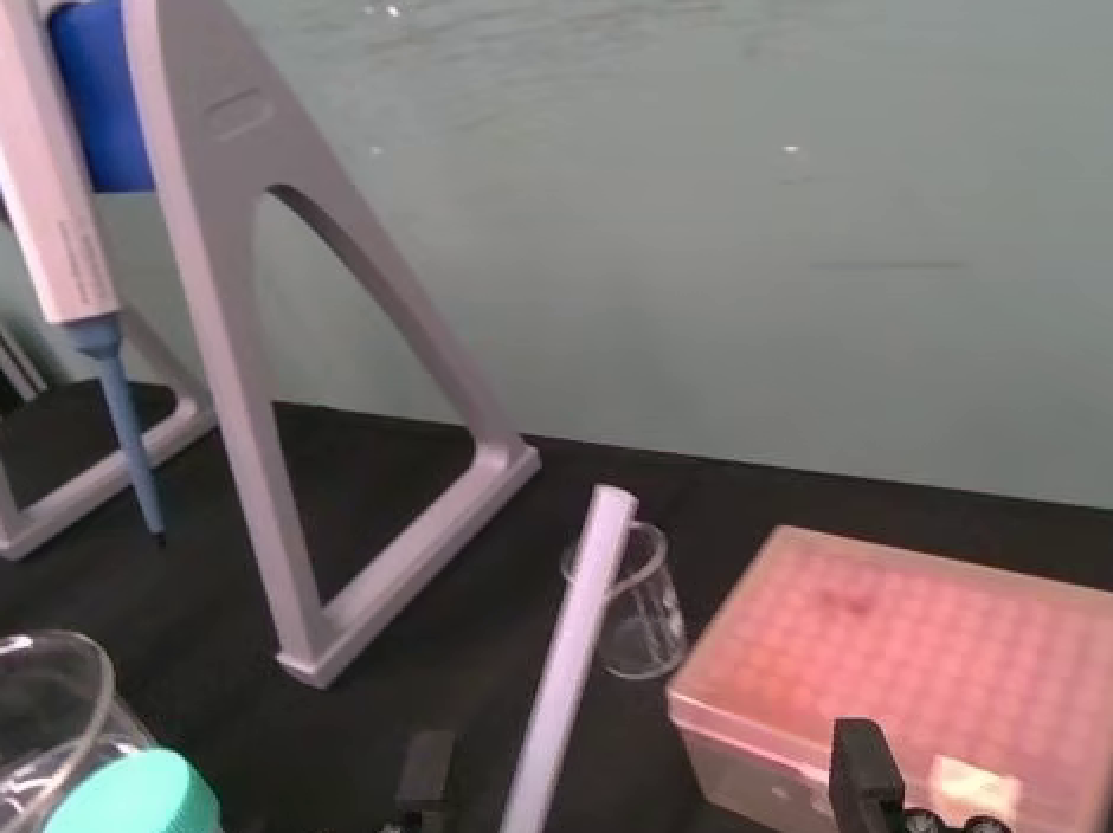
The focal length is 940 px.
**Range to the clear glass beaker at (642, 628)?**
It's 34.6 centimeters away.

